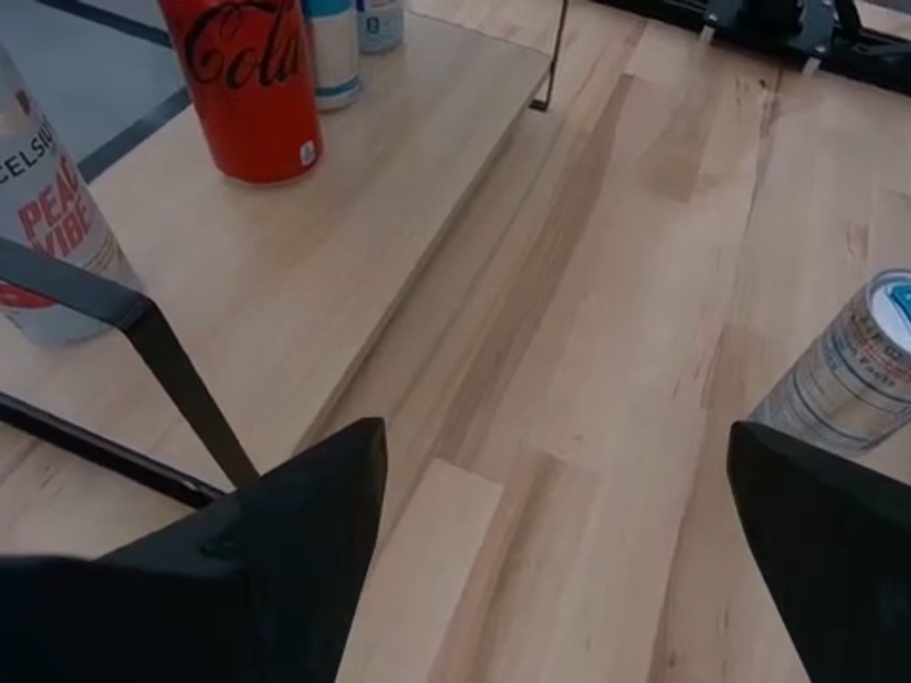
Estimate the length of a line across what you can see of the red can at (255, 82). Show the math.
True span: about 6.6 cm
Endpoints: (192, 97), (313, 70)
Span in pixels = sqrt((313 - 192)^2 + (97 - 70)^2) = 124 px
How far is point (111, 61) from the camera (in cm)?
212.4
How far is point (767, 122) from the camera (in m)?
0.560
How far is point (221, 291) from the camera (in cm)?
32.4
